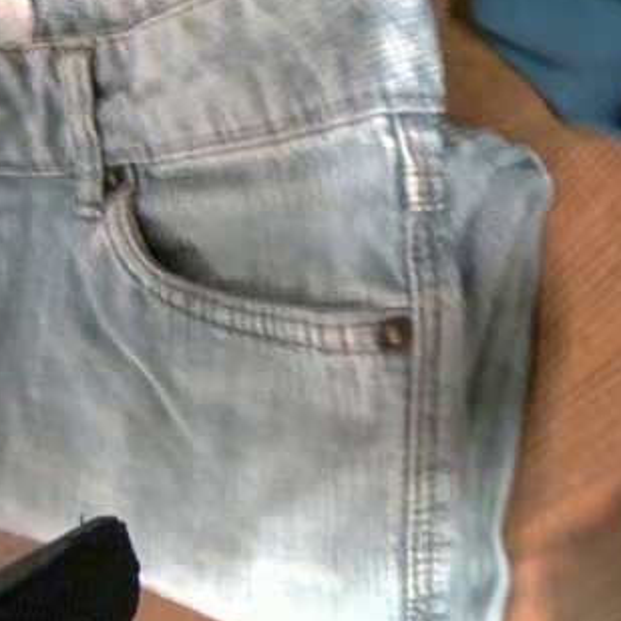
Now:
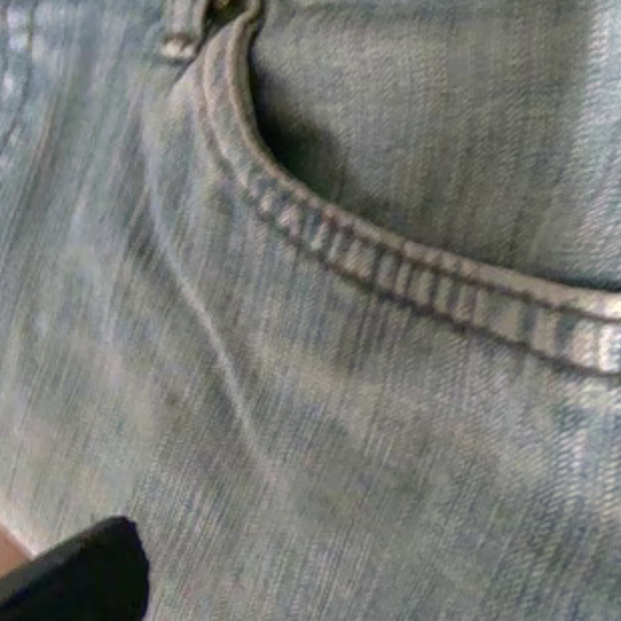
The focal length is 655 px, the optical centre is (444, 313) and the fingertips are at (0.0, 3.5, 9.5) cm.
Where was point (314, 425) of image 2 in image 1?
[218, 411]
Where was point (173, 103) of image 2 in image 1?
[94, 244]
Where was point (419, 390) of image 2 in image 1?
[269, 379]
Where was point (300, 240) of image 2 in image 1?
[188, 310]
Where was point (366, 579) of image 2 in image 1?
[261, 482]
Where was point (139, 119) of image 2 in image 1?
[73, 255]
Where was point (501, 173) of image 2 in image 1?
[287, 257]
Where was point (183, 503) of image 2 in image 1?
[151, 474]
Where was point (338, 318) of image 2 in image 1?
[219, 349]
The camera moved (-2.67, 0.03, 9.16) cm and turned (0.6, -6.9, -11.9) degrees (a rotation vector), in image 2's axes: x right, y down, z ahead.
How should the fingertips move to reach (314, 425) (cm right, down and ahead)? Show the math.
Match in image 1: (218, 411)
Lens distortion: small
With the camera's turn undone = (218, 411) rotated by (-0.6, 6.9, 11.9) degrees = (287, 375)
Parallax in y = 375 - 425 = -50 px
Pixels from centre = 375 - 313 = 62 px
Depth = (focal length × move down - pixels from centre × move ahead) / parallax = (655 × 0.03 - 62 × 9.16) / (-50) = (19.65 - 567.92) / (-50) = -548.27 / (-50) = 11.0 cm
Right of the camera = (x - centre x) × depth / focal length = (314 - 444) × 11.0 / 655 = -2.2 cm
Down from the camera = (y - centre y) × depth / focal length = (425 - 313) × 11.0 / 655 = 1.9 cm
Offset = (right, down, depth) - fingertips = (-2.2, 1.9, 11.0) - (0.0, 3.5, 9.5) = (-2.2, -1.6, 1.5) cm
Is that point where the fingertips would close? no
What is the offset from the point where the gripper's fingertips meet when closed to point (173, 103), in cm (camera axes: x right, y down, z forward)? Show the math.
Match in image 1: (94, 244)
Lens distortion: small
With the camera's turn undone = (94, 244) rotated by (-0.6, 6.9, 11.9) degrees = (209, 195)
Parallax in y = 195 - 103 = 92 px
Pixels from centre = 195 - 313 = -118 px
Depth = (focal length × move down - pixels from centre × move ahead) / parallax = (655 × 0.03 - (-118) × 9.16) / 92 = (19.65 - (-1080.88)) / 92 = 1100.53 / 92 = 12.0 cm
Right of the camera = (x - centre x) × depth / focal length = (173 - 444) × 12.0 / 655 = -5.0 cm
Down from the camera = (y - centre y) × depth / focal length = (103 - 313) × 12.0 / 655 = -3.8 cm
Offset = (right, down, depth) - fingertips = (-5.0, -3.8, 12.0) - (0.0, 3.5, 9.5) = (-5.0, -7.3, 2.5) cm
Is that point where the fingertips would close? no
